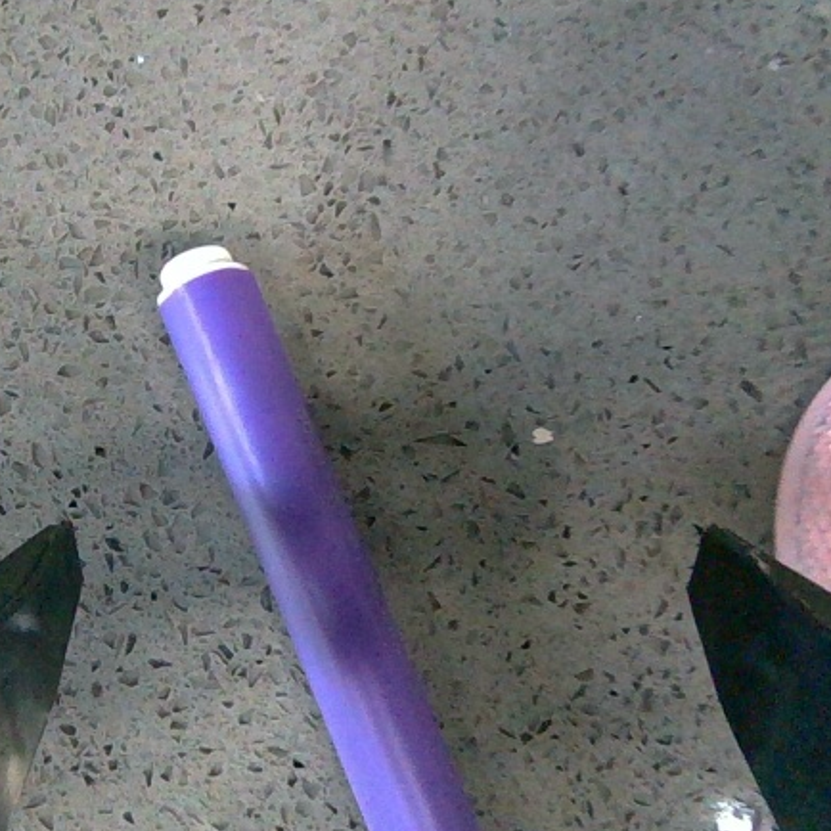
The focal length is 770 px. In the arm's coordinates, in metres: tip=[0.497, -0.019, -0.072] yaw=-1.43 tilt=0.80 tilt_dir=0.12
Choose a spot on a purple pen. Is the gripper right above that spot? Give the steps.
Purple pen: pixel (362, 676)
Where the gripper would land: (367, 562)
Error right in the image: about 0.000 m
Error up in the image: about -0.016 m
Image right, in the arm's axes = (cos(yaw), sin(yaw)) = (cos(-1.43), sin(-1.43)) = (0.140, -0.990)
Image up, in the arm's axes = (-sin(yaw), cos(yaw)) = (0.990, 0.140)
Move = error right * image right + error up * image up = 0.000 * (0.140, -0.990) + (-0.016) * (0.990, 0.140) = (-0.016, -0.002) m
Goal = tip + move = (0.497, -0.019) + (-0.016, -0.002) = (0.481, -0.021) m
Length of the move = sqrt((-0.016)^2 + (-0.002)^2) = 0.016 m
Lined up (within 0.02 m)? 0.016 < 0.02, so yes
